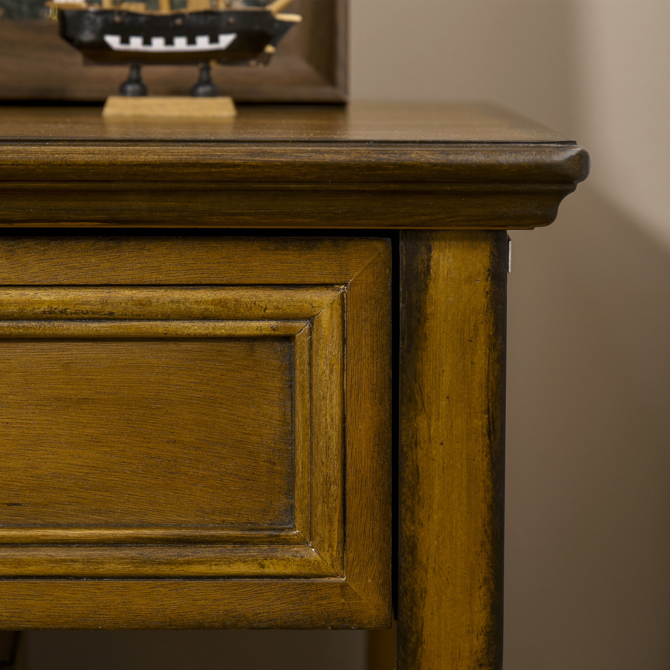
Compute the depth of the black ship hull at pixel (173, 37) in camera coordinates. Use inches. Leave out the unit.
21.7
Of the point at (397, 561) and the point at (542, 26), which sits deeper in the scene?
point at (542, 26)
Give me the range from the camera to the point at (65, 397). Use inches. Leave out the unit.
15.5
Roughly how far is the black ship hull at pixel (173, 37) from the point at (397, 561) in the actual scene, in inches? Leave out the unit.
11.3
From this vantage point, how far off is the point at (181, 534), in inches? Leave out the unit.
15.7
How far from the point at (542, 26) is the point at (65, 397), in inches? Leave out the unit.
15.3
